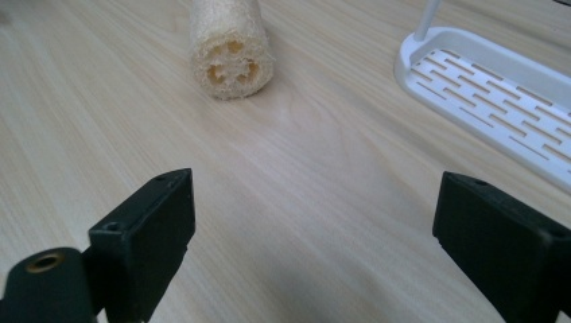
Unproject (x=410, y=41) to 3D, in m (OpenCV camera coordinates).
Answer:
(0.085, -0.082, 0.199)

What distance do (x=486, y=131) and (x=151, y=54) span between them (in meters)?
0.23

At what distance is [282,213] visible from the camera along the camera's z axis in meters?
0.15

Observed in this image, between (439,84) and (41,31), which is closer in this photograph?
(439,84)

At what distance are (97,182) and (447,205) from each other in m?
0.17

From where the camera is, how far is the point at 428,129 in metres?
0.18

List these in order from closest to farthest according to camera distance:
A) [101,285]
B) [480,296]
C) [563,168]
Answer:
[101,285] → [480,296] → [563,168]

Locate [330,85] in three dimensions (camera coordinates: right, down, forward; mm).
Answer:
(31, -52, 200)

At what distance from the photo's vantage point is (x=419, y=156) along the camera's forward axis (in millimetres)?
167

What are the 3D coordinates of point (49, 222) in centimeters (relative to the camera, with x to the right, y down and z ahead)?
(-12.1, 3.2, 14.9)

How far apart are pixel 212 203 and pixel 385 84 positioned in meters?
0.14

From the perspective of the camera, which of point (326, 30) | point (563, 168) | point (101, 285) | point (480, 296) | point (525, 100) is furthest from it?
point (326, 30)

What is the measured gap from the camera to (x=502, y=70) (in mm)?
196

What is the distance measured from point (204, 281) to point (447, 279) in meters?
0.11

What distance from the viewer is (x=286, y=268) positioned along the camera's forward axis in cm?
13.5

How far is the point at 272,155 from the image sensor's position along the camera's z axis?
16.9 centimetres

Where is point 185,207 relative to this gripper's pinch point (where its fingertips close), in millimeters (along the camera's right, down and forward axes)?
(-38, 7, -28)

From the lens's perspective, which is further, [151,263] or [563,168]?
[563,168]

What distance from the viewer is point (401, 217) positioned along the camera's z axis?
0.483 ft

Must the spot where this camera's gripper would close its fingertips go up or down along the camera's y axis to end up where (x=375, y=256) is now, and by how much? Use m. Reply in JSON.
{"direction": "down", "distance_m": 0.038}

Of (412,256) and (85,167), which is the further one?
(85,167)

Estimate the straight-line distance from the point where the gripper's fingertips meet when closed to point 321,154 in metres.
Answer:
0.06

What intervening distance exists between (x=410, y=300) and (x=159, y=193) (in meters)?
0.11

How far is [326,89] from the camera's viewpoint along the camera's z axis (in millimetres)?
198

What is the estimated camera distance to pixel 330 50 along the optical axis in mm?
220

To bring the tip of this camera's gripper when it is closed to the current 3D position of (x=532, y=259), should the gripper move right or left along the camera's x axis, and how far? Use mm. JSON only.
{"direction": "right", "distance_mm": 44}

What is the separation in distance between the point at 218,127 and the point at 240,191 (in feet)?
0.16
